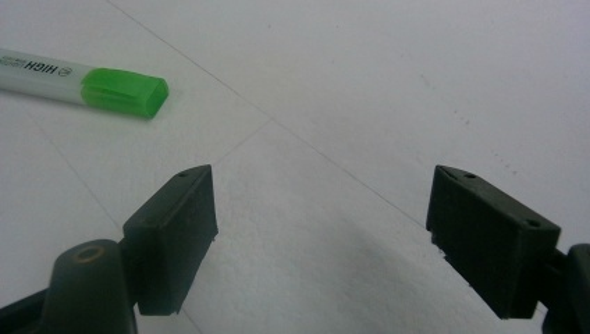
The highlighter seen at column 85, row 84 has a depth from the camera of 6 in.
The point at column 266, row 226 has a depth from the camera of 5 in.
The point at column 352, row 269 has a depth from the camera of 5 in.
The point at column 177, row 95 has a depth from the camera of 7 in.
